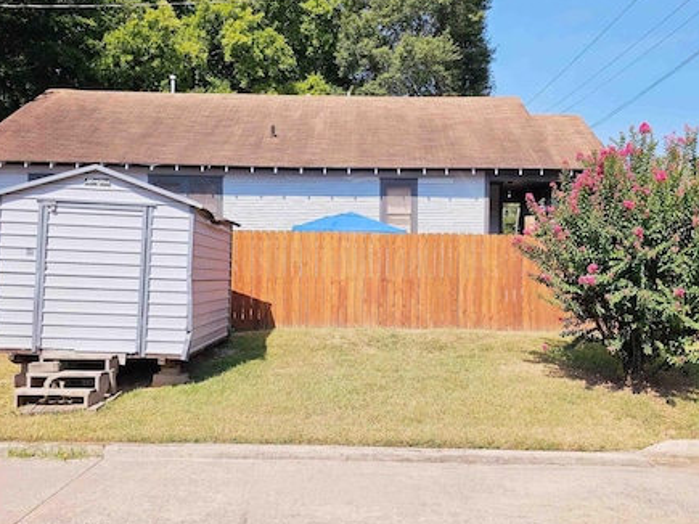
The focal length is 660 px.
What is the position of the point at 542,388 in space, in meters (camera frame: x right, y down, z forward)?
(2.68, 1.74, 9.08)

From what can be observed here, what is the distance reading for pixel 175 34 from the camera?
99.2ft

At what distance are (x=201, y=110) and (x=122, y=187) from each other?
41.4ft

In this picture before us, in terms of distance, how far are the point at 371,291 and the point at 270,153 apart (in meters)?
5.85

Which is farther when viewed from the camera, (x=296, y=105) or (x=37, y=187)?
(x=296, y=105)

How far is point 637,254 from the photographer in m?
8.22

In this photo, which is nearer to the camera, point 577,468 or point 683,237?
point 577,468

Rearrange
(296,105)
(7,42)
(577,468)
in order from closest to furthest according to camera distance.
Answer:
(577,468)
(296,105)
(7,42)

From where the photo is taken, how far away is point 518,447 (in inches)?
265

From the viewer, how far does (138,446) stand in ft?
21.9

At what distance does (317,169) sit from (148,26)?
1730 cm

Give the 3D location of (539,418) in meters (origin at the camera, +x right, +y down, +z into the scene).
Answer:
(2.23, 1.84, 7.72)

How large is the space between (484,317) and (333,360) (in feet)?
13.8

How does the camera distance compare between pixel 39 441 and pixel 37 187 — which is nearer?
pixel 39 441

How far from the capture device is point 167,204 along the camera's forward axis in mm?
8911

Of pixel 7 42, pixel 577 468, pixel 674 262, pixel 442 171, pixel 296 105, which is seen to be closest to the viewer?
pixel 577 468

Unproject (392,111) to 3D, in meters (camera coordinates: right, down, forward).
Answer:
(1.41, -4.85, 21.06)

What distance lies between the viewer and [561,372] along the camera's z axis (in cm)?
996

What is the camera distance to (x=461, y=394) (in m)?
8.79

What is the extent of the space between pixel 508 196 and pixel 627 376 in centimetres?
1420

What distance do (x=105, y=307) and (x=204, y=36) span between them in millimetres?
24874

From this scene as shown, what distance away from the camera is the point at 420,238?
13.7m

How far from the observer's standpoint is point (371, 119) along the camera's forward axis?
20.3 m
